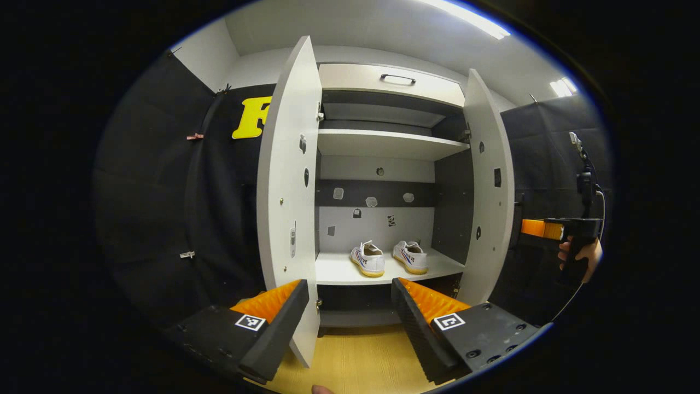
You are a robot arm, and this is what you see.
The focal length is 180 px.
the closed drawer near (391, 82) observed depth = 0.408 m
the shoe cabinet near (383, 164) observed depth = 0.700 m
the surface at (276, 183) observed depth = 0.180 m
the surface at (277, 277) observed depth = 0.169 m
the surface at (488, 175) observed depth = 0.355 m
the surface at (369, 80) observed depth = 0.405 m
